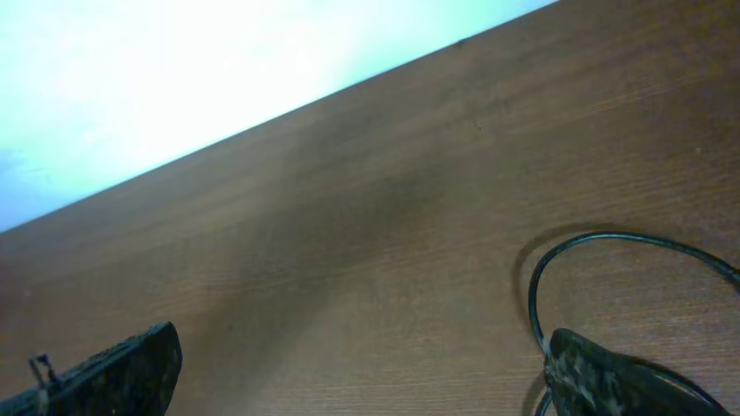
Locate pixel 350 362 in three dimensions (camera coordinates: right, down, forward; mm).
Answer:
(-14, 142, 343)

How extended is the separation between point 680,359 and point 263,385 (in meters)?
0.346

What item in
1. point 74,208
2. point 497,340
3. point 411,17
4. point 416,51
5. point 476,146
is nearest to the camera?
point 497,340

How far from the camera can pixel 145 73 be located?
447 millimetres

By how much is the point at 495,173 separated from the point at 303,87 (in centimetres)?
27.0

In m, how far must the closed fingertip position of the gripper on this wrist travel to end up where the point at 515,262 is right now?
0.251

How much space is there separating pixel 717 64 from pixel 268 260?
453 mm

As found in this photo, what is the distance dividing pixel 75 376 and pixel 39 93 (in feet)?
1.858

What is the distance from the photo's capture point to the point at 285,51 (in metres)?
0.431

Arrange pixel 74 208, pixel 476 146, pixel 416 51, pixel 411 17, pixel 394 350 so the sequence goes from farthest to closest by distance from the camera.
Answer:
pixel 74 208
pixel 416 51
pixel 411 17
pixel 476 146
pixel 394 350

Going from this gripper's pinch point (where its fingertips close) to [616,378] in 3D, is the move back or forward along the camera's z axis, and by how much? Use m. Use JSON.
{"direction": "back", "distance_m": 0.026}

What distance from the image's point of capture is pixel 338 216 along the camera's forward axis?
41.3 centimetres

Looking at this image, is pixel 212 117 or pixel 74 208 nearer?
pixel 212 117

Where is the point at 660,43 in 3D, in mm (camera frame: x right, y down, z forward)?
(259, -144, 327)

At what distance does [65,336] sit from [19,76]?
0.369 meters

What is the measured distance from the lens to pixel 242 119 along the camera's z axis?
0.529m

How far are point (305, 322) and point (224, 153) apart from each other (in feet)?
0.976

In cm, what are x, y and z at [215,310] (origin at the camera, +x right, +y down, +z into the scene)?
(-17.8, 12.2, 44.1)

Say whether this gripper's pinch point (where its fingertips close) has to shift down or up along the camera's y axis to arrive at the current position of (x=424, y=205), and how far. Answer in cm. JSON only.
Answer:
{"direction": "up", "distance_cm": 3.7}

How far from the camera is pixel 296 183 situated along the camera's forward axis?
1.511ft

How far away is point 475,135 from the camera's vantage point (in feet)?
1.226

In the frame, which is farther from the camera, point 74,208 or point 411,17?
point 74,208

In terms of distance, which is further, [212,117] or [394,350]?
[212,117]

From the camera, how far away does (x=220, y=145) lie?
56.3 centimetres

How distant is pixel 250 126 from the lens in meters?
0.544

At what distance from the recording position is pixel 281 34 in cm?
41.0

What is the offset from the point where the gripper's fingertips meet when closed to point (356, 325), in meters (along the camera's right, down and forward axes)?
(-0.009, 0.077, 0.260)
